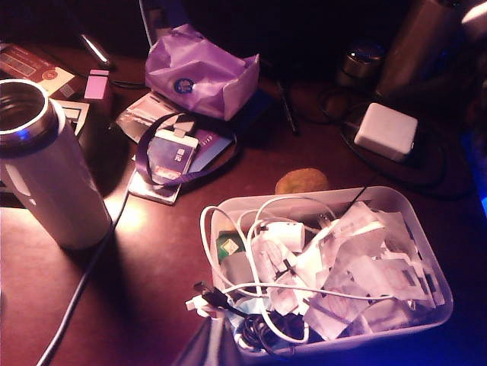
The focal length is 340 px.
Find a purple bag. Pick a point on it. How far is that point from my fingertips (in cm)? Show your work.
Where the fingertips would meet: at (216, 322), depth ≈ 9.5 cm
Purple bag: at (207, 80), depth ≈ 46.5 cm
Forward = object depth − fingertip depth = 46.5 − 9.5 = 37.0 cm
Right of the fingertips ≈ -4.8 cm
Down from the fingertips ≈ -17.7 cm
Straight-line distance = √(forward² + right² + down²) = √(37.0² + (-4.8)² + (-17.7)²) = 41.3 cm
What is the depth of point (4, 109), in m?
0.267
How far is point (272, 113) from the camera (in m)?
0.551
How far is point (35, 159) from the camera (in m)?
0.259
